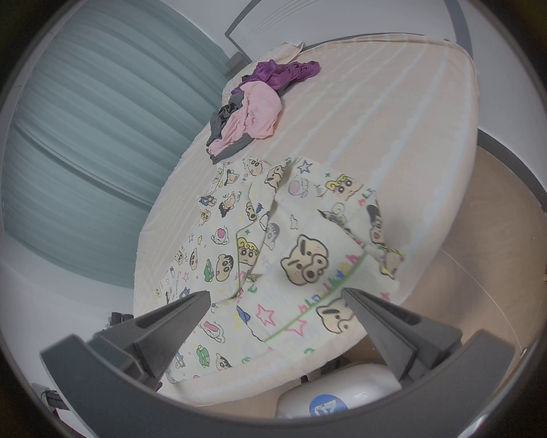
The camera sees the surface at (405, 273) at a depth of 11.3 cm.
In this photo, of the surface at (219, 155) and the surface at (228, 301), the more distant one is the surface at (219, 155).
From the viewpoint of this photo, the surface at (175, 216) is 55.5 cm away.
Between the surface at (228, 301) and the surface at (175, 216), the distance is 50.8 cm.
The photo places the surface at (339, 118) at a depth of 23.1 cm.
